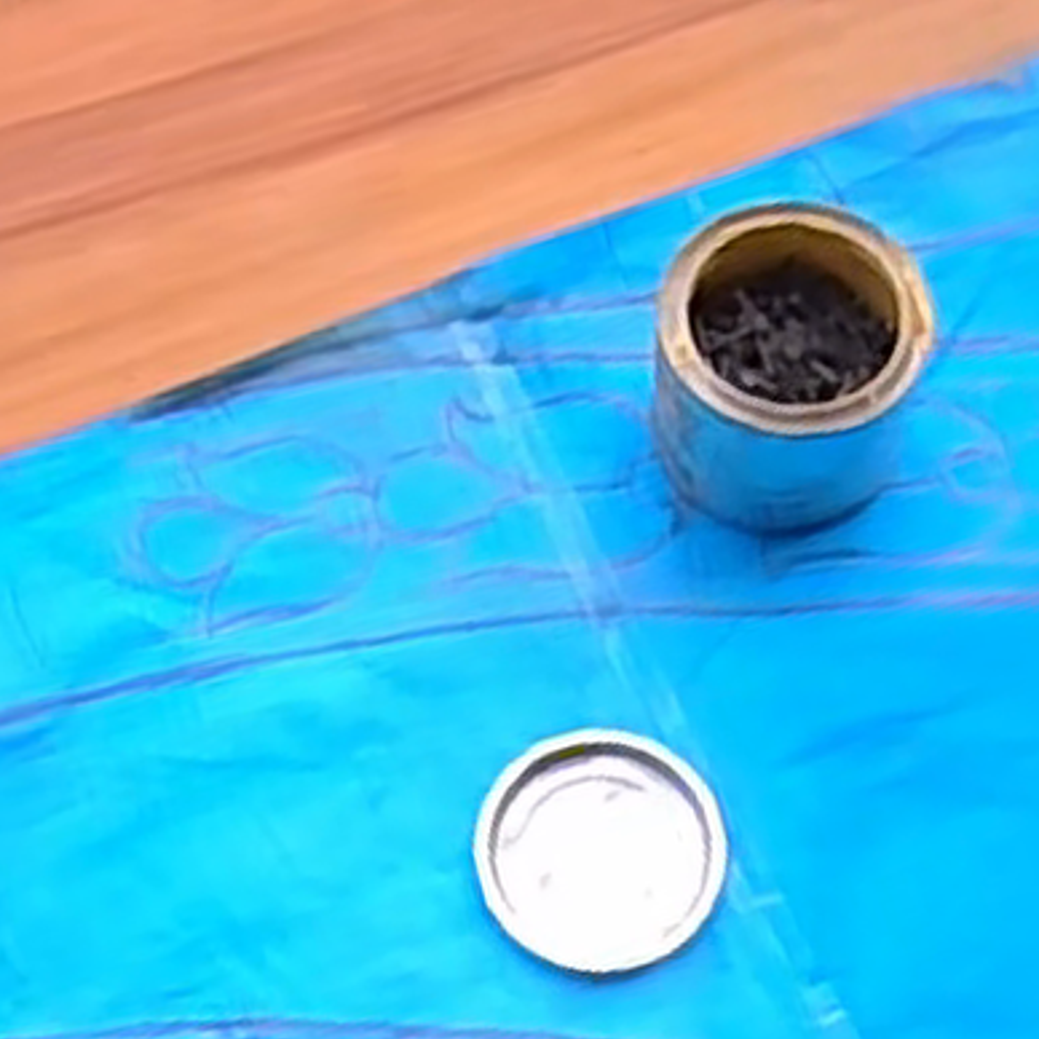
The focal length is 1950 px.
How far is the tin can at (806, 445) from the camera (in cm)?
55.4
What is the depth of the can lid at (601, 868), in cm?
51.9
